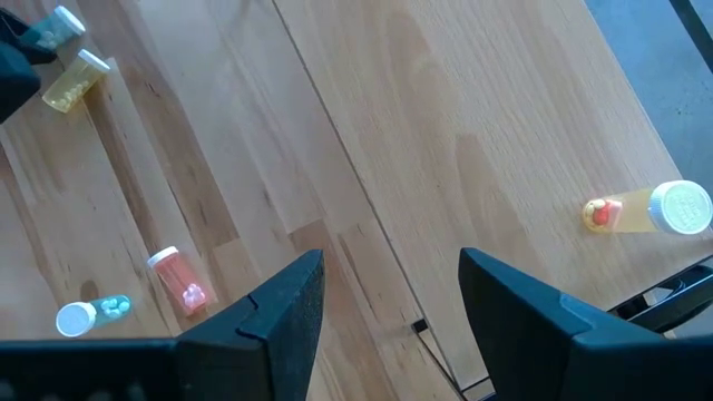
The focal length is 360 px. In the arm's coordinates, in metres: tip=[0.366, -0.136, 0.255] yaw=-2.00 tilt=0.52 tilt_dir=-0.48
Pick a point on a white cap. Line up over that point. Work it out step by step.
White cap: at (680, 201)
Where the gripper would land: (366, 259)
Offset right in the image ≈ 0.142 m
Offset up in the image ≈ 0.030 m
Image right, in the arm's axes = (cos(yaw), sin(yaw)) = (cos(-2.00), sin(-2.00)) = (-0.416, -0.909)
Image up, in the arm's axes = (-sin(yaw), cos(yaw)) = (0.909, -0.416)
Move = offset right · image right + offset up · image up = 0.142 · (-0.416, -0.909) + 0.030 · (0.909, -0.416) = (-0.032, -0.142) m
Target = tip + move = (0.366, -0.136) + (-0.032, -0.142) = (0.334, -0.278) m
Distance to move = √((-0.032)² + (-0.142)²) = 0.146 m
Lined up before the move (within 0.02 m)? 0.146 ≥ 0.02, so no
